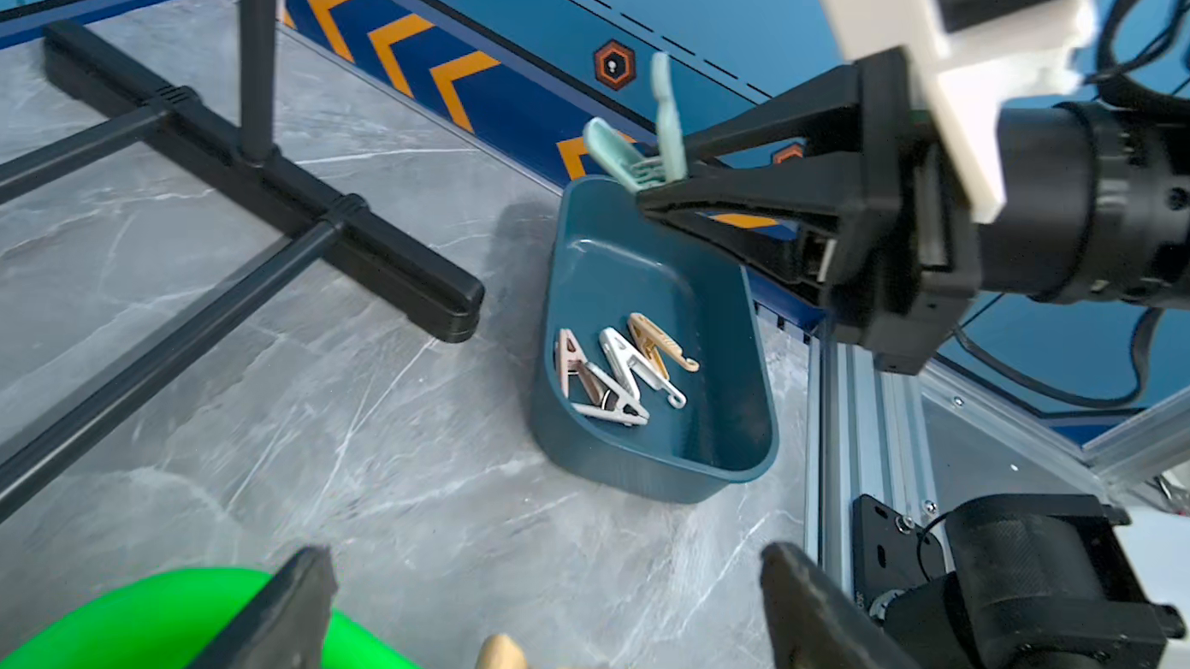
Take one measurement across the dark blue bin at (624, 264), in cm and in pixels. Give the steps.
True size ≈ 16.8 cm
Edges: (543, 325), (763, 358)
Size in pixels = sqrt((763 - 543)^2 + (358 - 325)^2) = 222 px
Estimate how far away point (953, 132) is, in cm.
14.8
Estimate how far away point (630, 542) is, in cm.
36.4
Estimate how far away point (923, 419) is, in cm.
54.4
